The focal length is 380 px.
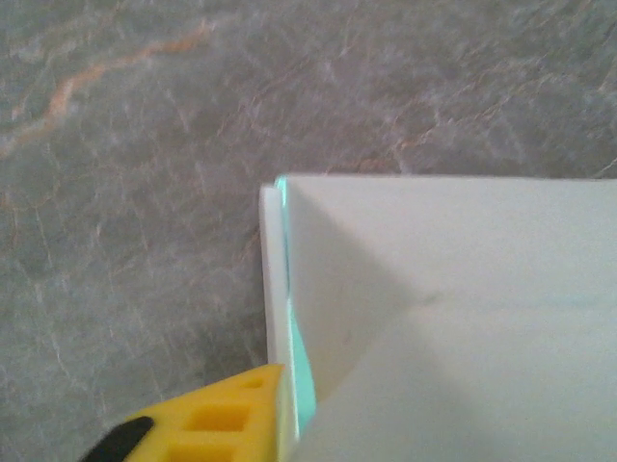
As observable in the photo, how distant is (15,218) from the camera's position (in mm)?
152

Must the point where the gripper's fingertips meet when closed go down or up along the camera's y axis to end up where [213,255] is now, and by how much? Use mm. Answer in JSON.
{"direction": "up", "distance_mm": 25}

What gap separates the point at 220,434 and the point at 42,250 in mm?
130

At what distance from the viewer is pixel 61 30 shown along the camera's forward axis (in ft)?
0.579

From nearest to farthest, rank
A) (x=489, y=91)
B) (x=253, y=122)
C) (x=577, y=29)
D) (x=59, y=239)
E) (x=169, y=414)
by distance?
(x=169, y=414) < (x=59, y=239) < (x=253, y=122) < (x=489, y=91) < (x=577, y=29)

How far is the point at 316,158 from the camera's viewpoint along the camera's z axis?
18.2cm

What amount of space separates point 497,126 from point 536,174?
0.033 m

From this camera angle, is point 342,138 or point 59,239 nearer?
point 59,239

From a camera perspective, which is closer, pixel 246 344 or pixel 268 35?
pixel 246 344

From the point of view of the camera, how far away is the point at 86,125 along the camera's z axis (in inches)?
6.56

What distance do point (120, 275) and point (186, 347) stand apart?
40 mm

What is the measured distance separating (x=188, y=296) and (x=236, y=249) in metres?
0.028

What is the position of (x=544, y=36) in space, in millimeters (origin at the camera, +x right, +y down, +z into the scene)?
(147, -120, 230)

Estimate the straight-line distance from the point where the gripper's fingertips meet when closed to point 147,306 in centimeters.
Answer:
8.7

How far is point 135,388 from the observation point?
14.3 cm

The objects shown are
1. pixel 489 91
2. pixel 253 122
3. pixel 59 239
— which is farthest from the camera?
pixel 489 91

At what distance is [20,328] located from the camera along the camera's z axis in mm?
142

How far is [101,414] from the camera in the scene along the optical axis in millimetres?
139

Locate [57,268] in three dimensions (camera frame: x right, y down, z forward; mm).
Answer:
(-98, 14, 149)

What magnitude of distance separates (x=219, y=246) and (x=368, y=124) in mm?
96

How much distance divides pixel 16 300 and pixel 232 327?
8.3 cm

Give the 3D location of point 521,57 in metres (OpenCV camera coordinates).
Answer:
(0.129, -0.104, 0.222)

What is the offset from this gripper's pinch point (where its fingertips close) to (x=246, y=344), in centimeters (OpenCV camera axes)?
(-2.5, 1.1, 6.1)

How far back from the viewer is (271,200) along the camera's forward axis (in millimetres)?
167

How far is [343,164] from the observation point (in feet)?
0.602

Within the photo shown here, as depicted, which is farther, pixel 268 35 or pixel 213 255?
pixel 268 35

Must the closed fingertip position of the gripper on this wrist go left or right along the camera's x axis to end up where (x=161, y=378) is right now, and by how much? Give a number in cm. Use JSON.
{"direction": "left", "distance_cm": 5.6}
